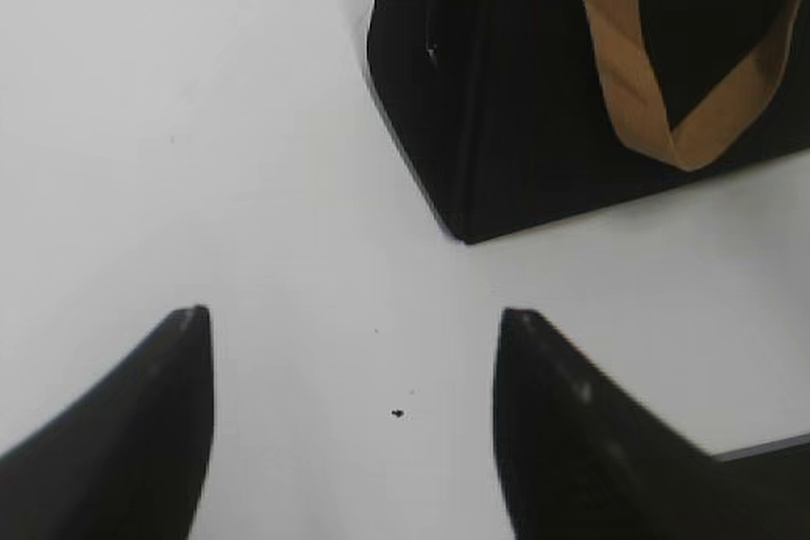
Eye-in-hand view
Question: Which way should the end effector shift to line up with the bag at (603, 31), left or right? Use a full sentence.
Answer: Relative to my fingers, the bag at (603, 31) is on my right.

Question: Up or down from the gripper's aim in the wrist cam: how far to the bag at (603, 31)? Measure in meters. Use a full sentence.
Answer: For the arm to point straight at the bag at (603, 31), its up/down shift in the gripper's own frame is 0.011 metres up.

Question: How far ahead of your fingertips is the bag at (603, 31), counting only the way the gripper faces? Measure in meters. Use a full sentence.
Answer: The approach depth from the fingertips to the bag at (603, 31) is about 0.219 metres.

